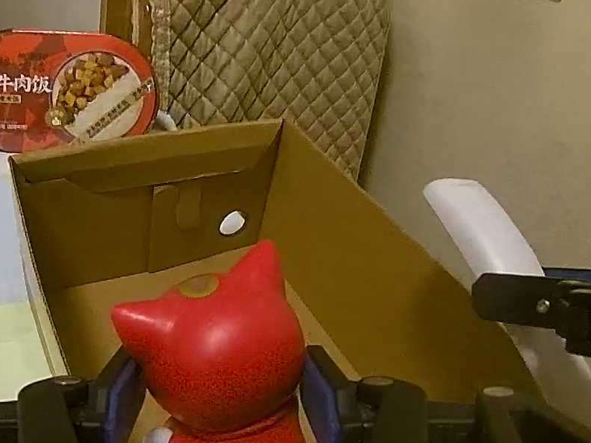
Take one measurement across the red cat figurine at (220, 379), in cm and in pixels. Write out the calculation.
Physical size ≈ 3.9 cm
Opposite edges: (154, 397), (304, 357)
Size in the image = sqrt((304 - 154)^2 + (397 - 357)^2) = 155 px
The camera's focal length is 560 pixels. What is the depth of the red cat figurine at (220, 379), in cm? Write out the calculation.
Distance from the camera = focal length * physical size / size in the image = 560 * 3.9 / 155 = 14.1 cm
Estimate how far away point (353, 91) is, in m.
0.840
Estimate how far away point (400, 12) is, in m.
0.867
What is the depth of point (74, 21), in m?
0.738
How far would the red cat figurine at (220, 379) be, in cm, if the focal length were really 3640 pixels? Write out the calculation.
Distance from the camera = focal length * physical size / size in the image = 3640 * 3.9 / 155 = 91.6 cm
